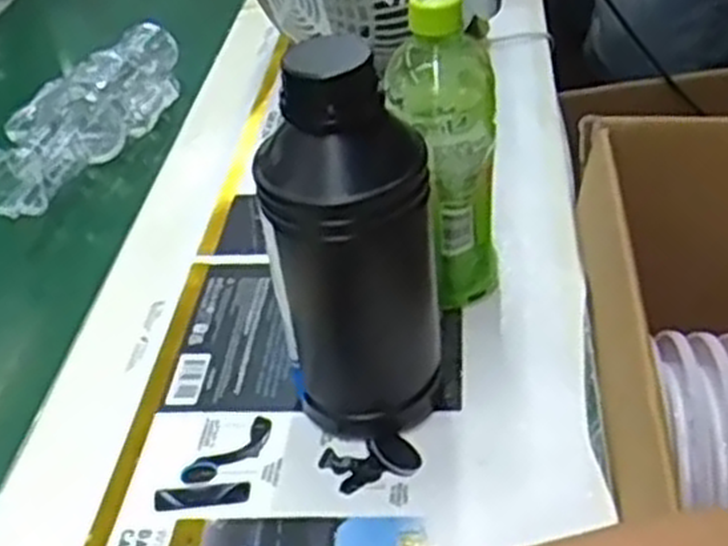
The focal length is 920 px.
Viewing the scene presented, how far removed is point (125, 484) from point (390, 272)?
195 millimetres

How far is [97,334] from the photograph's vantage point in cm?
64.3

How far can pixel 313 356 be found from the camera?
49.9 centimetres

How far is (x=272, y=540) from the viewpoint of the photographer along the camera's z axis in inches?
18.97

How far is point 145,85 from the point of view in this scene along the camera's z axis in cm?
83.6

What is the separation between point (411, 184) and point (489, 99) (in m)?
0.124

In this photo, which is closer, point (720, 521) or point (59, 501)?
point (720, 521)

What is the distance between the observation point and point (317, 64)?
16.54 inches

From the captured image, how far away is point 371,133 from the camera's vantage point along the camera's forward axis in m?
0.436

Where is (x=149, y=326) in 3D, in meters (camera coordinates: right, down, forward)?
(-0.143, 0.036, 0.623)

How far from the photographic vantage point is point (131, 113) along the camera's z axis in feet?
2.631

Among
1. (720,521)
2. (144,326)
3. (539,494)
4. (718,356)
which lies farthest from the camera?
(144,326)

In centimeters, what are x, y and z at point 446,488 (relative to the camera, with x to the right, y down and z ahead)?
(4.5, 11.6, 49.7)

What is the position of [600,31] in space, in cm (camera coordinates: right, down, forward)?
(34.4, -35.0, 130.2)

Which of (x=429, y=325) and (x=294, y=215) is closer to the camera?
(x=294, y=215)

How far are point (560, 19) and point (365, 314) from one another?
1115 mm

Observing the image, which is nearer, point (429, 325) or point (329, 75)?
point (329, 75)

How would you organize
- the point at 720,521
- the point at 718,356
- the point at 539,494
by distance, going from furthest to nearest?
the point at 718,356
the point at 539,494
the point at 720,521

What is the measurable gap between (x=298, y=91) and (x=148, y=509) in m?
0.244

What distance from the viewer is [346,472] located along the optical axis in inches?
20.17

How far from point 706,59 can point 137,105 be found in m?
0.843

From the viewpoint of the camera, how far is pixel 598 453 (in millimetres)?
507

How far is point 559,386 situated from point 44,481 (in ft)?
1.034
